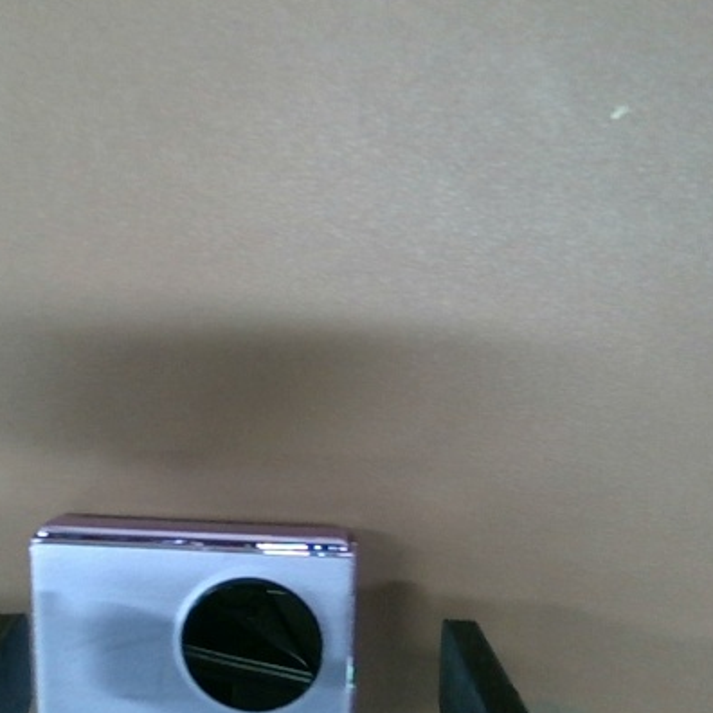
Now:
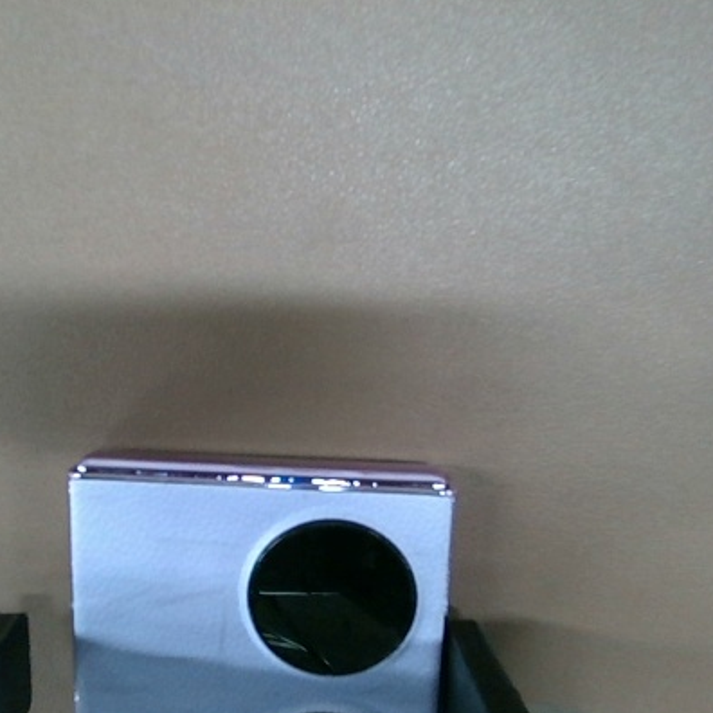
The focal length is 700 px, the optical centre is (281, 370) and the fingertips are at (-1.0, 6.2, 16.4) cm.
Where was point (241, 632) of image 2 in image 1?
[175, 675]
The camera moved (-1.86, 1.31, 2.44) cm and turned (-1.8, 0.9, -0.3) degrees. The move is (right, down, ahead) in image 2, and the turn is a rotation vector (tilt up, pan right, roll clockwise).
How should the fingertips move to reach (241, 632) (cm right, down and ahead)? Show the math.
In image 1: (175, 675)
Lens distortion: small
Without the rotation = (175, 675) rotated by (1.8, -0.9, 0.3) degrees = (164, 649)
Shift in x = 164 - 241 = -77 px
Pixels from centre = 164 - 281 = -117 px
Depth = (focal length * move right - pixels from centre * move ahead) / shift = (700 * (-1.86) - (-117) * 2.44) / (-77) = (-1302 - (-285.48)) / (-77) = -1016.52 / (-77) = 13.2 cm
Right of the camera = (x - centre x) * depth / focal length = (241 - 281) * 13.2 / 700 = -0.8 cm
Down from the camera = (y - centre y) * depth / focal length = (632 - 370) * 13.2 / 700 = 4.9 cm
Offset = (right, down, depth) - fingertips = (-0.8, 4.9, 13.2) - (-1.0, 6.2, 16.4) = (0.2, -1.3, -3.2) cm
Would closing now pinch that exact spot? maybe
